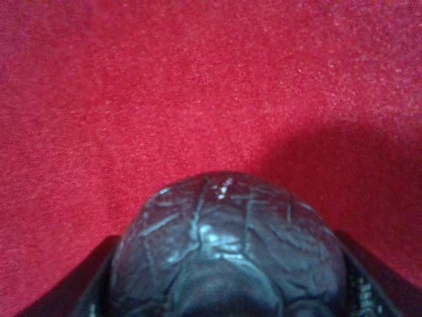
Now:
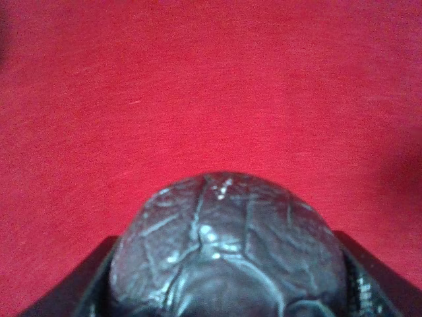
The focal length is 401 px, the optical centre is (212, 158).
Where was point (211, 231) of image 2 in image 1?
moved
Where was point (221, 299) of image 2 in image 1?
moved
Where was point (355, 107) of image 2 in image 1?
hidden
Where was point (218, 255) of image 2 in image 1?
moved
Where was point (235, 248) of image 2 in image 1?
moved
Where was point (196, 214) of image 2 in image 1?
moved
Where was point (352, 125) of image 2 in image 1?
hidden
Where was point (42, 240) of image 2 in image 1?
out of view
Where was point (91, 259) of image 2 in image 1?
on the gripper
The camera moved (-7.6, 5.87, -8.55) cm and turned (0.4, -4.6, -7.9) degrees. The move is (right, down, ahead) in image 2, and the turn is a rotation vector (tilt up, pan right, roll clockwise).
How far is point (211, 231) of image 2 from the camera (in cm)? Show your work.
Same point in image 1: it moved, so can't triangulate
Depth by eye ≈ 8.5 cm
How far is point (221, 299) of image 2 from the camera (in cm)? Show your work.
Same point in image 1: it moved, so can't triangulate
Depth by eye ≈ 7.9 cm
